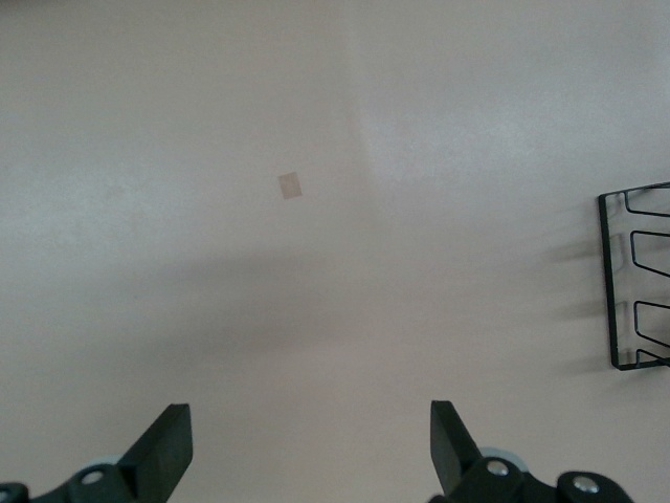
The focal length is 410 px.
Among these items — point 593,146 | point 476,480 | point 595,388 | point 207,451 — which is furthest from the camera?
point 207,451

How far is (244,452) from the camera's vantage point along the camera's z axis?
1.838 ft

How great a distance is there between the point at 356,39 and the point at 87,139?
14.02 inches

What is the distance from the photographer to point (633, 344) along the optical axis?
20.34 inches

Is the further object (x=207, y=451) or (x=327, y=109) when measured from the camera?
(x=207, y=451)

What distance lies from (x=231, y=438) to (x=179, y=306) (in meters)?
0.197

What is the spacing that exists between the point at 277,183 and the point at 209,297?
0.566 feet

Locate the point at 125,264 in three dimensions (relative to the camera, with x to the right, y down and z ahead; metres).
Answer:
(-0.279, 0.011, 0.528)

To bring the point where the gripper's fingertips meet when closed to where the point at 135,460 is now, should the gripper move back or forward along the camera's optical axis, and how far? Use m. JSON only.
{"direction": "back", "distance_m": 0.050}

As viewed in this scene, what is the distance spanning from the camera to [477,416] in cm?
53.9

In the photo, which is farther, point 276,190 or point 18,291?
point 18,291

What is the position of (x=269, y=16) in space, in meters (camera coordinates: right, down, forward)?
(-0.081, -0.284, 0.477)

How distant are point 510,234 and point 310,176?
0.258 meters

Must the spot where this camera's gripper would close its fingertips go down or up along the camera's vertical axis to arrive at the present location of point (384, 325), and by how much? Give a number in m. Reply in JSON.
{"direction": "down", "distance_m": 0.027}

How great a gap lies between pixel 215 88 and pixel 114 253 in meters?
0.248

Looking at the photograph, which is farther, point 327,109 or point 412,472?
point 412,472

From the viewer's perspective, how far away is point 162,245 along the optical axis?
0.523m

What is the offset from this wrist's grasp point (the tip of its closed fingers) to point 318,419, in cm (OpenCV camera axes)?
(-1.6, 15.9, 38.4)

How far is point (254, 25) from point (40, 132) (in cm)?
30.3

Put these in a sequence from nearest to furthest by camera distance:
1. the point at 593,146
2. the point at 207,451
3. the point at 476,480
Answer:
the point at 476,480
the point at 593,146
the point at 207,451

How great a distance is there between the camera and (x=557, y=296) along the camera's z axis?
1.680 feet

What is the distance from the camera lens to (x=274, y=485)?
0.565 meters

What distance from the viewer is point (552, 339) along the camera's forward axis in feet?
1.706

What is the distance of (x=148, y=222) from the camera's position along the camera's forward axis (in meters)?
0.519

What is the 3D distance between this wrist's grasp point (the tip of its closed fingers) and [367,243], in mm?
359

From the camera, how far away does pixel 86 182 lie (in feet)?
1.688

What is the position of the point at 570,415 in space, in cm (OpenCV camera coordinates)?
(30.8, 21.2, 53.4)
